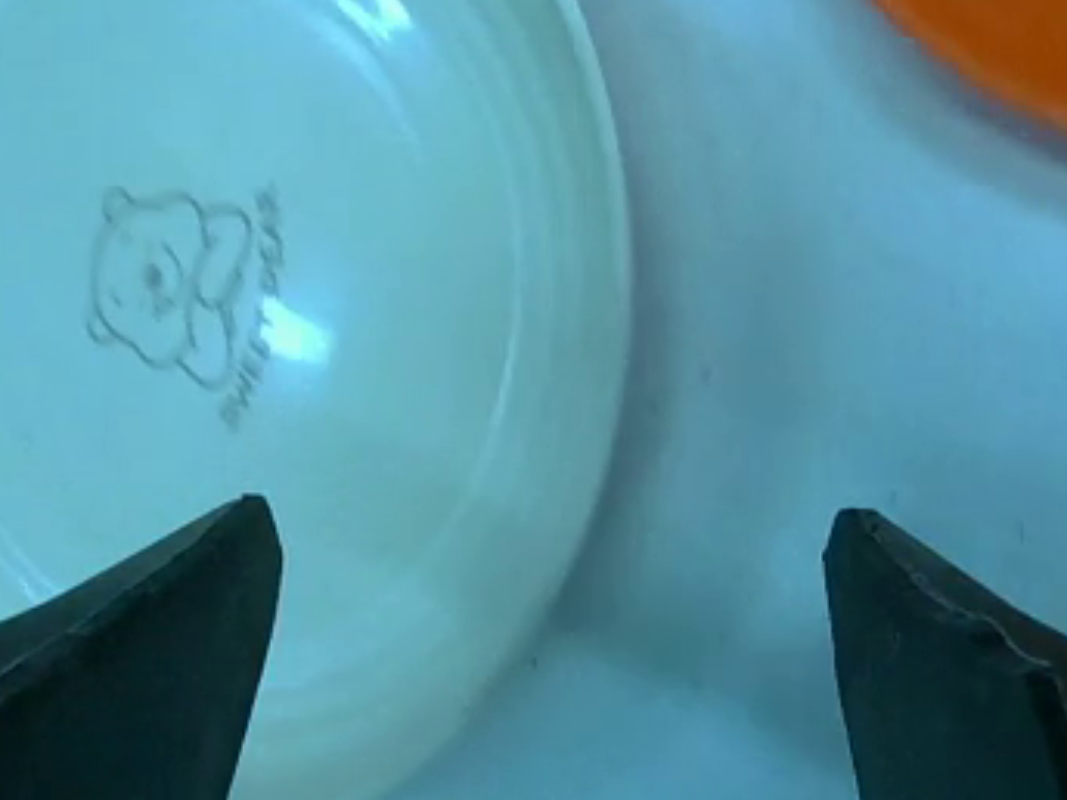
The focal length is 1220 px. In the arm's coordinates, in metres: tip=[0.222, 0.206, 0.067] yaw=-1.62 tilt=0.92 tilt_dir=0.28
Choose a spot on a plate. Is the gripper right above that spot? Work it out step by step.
Plate: at (175, 175)
Spot straight below the gripper: (685, 497)
Offset right in the picture ≈ -0.100 m
Offset up in the picture ≈ 0.056 m
Picture right, in the arm's axes = (cos(yaw), sin(yaw)) = (cos(-1.62), sin(-1.62)) = (-0.049, -0.999)
Picture up, in the arm's axes = (-sin(yaw), cos(yaw)) = (0.999, -0.049)
Move = offset right * picture right + offset up * picture up = -0.100 * (-0.049, -0.999) + 0.056 * (0.999, -0.049) = (0.061, 0.097) m
Target = tip + move = (0.222, 0.206) + (0.061, 0.097) = (0.283, 0.303) m
Length of the move = sqrt(0.061^2 + 0.097^2) = 0.115 m
Lined up (within 0.02 m)? 0.115 >= 0.02, so no
